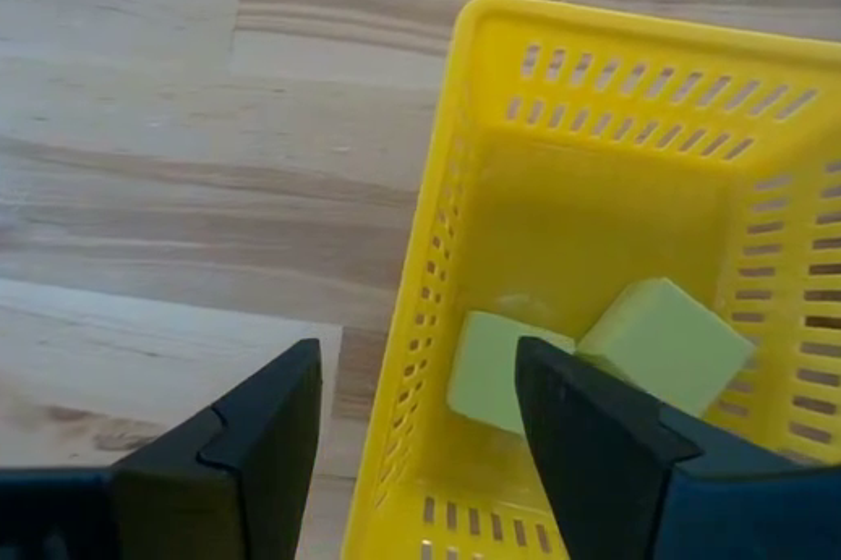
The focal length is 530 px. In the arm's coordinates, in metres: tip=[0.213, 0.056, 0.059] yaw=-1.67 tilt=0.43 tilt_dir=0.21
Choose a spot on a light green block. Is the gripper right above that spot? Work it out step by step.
Light green block: at (482, 389)
Where the gripper would land: (434, 340)
Offset right in the image: about 0.013 m
Offset up in the image: about -0.013 m
Image right, in the arm's axes = (cos(yaw), sin(yaw)) = (cos(-1.67), sin(-1.67)) = (-0.099, -0.995)
Image up, in the arm's axes = (-sin(yaw), cos(yaw)) = (0.995, -0.099)
Move = offset right * image right + offset up * image up = 0.013 * (-0.099, -0.995) + (-0.013) * (0.995, -0.099) = (-0.014, -0.012) m
Target = tip + move = (0.213, 0.056) + (-0.014, -0.012) = (0.199, 0.044) m
Distance to move = sqrt((-0.014)^2 + (-0.012)^2) = 0.018 m
Lined up (within 0.02 m)? 0.018 < 0.02, so yes
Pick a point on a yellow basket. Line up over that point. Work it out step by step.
Yellow basket: at (653, 149)
Where the gripper would land: (434, 340)
Offset right in the image: about 0.072 m
Offset up in the image: about 0.062 m
Image right, in the arm's axes = (cos(yaw), sin(yaw)) = (cos(-1.67), sin(-1.67)) = (-0.099, -0.995)
Image up, in the arm's axes = (-sin(yaw), cos(yaw)) = (0.995, -0.099)
Move = offset right * image right + offset up * image up = 0.072 * (-0.099, -0.995) + 0.062 * (0.995, -0.099) = (0.055, -0.078) m
Target = tip + move = (0.213, 0.056) + (0.055, -0.078) = (0.268, -0.022) m
Distance to move = sqrt(0.055^2 + (-0.078)^2) = 0.095 m
Lined up to begin with (within 0.02 m)? 0.095 >= 0.02, so no
